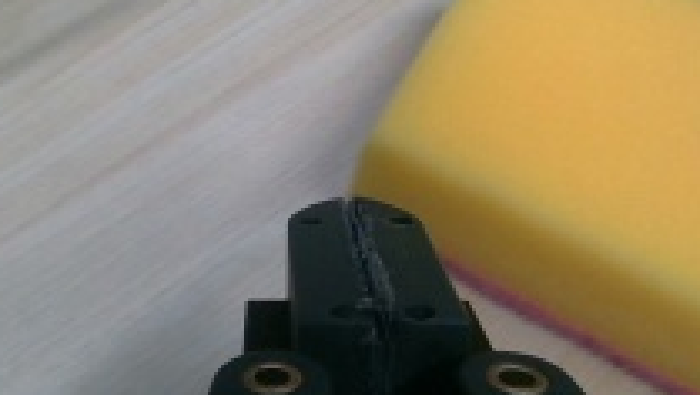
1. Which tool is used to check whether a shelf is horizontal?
A spirit level
2. Next: the point at (102, 363) or the point at (219, 172), which is closer to the camera?
The point at (102, 363) sits closer.
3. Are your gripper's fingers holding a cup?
No, there is no cup between the fingers.
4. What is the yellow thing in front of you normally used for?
It looks like a sponge, which is normally used for wiping and cleaning.
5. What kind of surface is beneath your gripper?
It is a pale, flat surface with a wood-grain look.
